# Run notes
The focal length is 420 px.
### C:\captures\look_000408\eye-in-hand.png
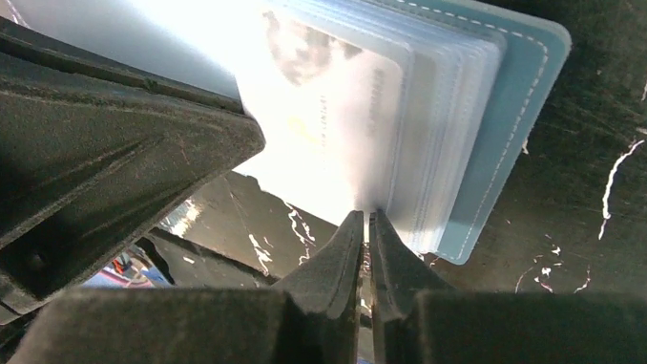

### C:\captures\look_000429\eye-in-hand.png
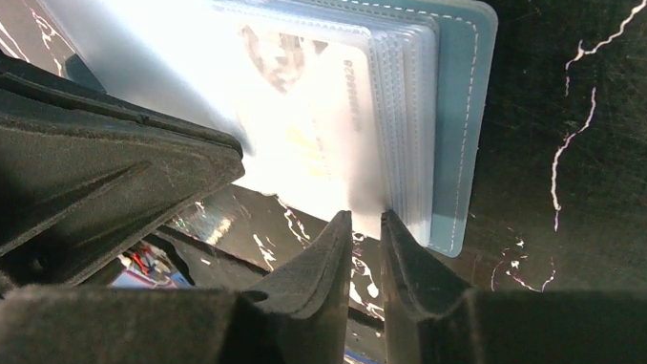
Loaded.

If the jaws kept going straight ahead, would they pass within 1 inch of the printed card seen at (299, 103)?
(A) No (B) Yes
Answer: (A) No
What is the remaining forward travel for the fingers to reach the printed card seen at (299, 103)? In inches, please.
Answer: 0.6 inches
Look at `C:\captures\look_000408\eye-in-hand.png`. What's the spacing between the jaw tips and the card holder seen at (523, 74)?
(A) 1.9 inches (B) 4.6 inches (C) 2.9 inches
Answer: (C) 2.9 inches
